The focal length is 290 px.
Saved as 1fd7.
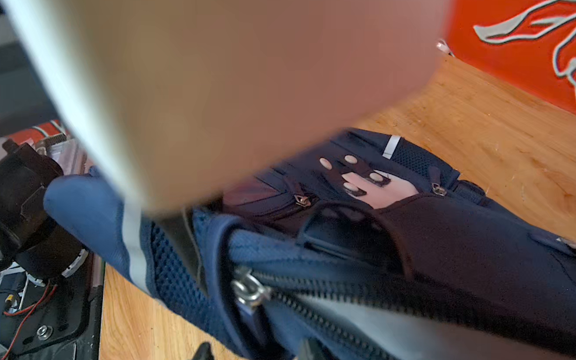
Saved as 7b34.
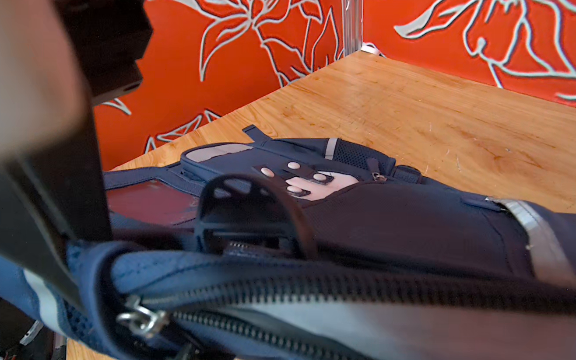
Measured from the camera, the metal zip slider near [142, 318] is 7.3 centimetres away.
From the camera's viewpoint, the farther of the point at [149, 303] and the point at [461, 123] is the point at [461, 123].
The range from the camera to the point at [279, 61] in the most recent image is 71.7 centimetres.
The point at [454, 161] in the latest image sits 42.1 centimetres from the camera.
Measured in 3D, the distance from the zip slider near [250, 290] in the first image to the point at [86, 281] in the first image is 33.1 centimetres.
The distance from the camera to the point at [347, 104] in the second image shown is 58.0 centimetres.
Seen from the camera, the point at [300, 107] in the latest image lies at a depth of 60.5 centimetres.
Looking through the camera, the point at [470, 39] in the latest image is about 56.9 centimetres away.
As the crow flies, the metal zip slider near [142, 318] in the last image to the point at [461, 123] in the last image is 51.6 centimetres.
